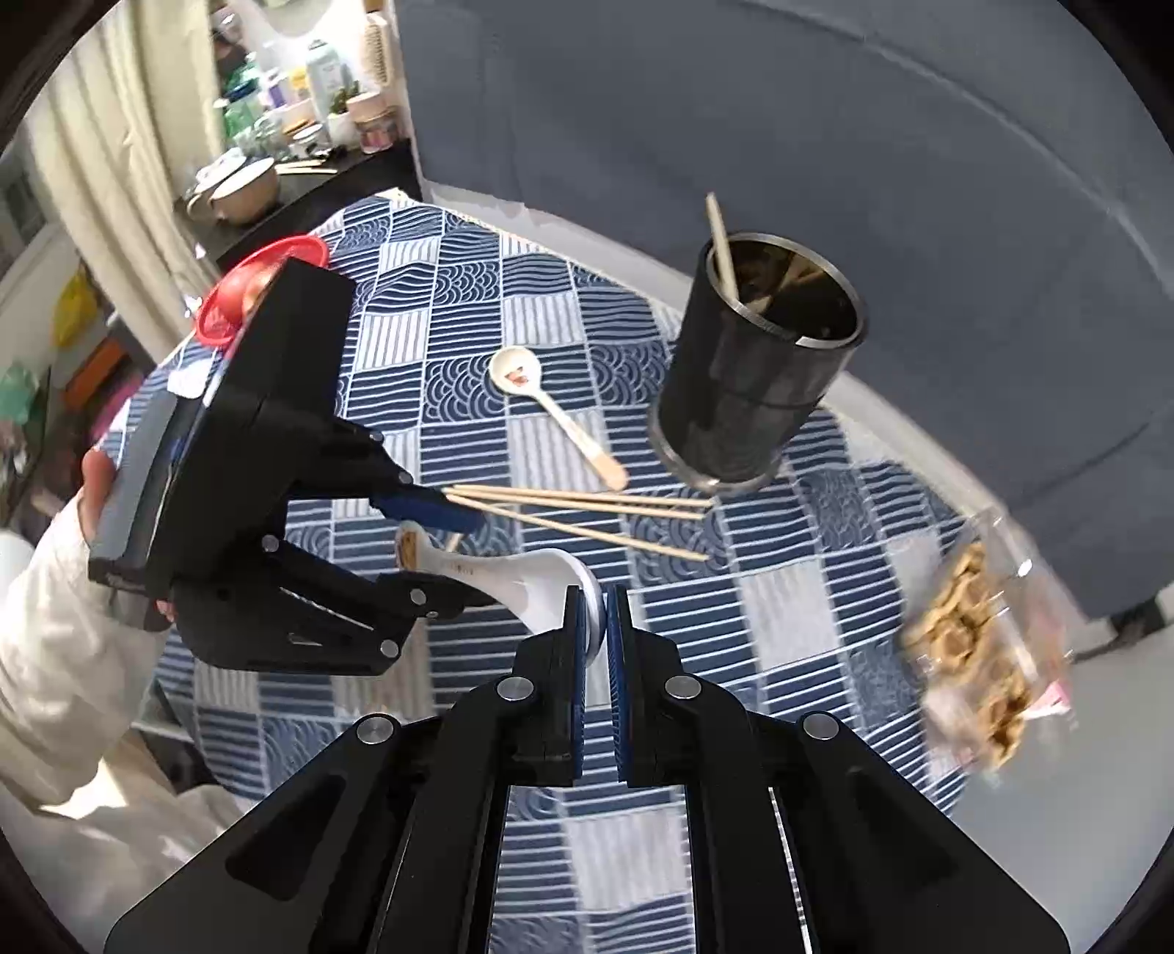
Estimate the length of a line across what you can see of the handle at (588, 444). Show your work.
True size: about 9.7 cm
Edge pixels: (547, 394), (624, 488)
Apparent size = sqrt((624 - 547)^2 + (488 - 394)^2) = 122 px
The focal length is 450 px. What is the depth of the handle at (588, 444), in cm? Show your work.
Distance = focal length * true size / apparent size = 450 * 9.7 / 122 = 35.8 cm
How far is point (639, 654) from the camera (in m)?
0.09
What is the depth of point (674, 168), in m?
0.34
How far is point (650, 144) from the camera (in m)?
0.33
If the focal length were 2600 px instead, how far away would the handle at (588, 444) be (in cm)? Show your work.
Distance = focal length * true size / apparent size = 2600 * 9.7 / 122 = 206.7 cm
